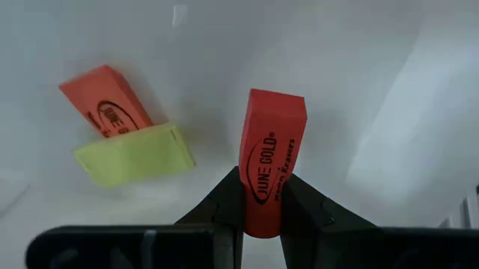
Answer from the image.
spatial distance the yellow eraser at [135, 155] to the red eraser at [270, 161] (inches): 2.3
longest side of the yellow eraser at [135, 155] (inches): 1.8
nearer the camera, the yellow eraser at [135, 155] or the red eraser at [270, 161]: red eraser
